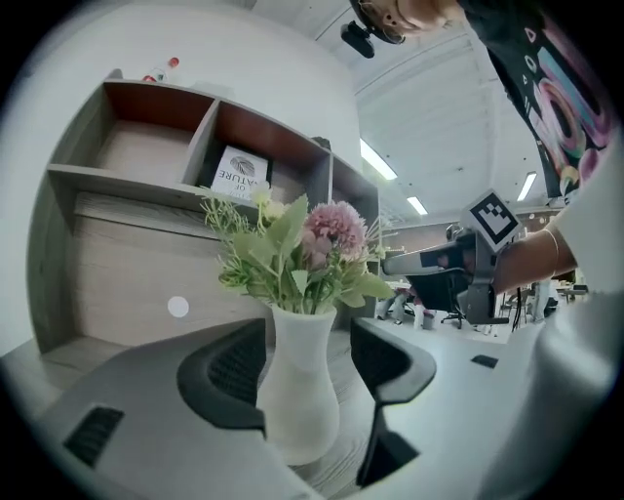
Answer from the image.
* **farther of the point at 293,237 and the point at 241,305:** The point at 241,305
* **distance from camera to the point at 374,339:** 8 centimetres
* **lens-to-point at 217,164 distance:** 30 centimetres
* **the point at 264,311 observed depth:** 39 centimetres
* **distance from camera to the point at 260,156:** 37 centimetres
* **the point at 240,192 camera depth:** 32 centimetres
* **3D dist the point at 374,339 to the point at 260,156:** 47 centimetres
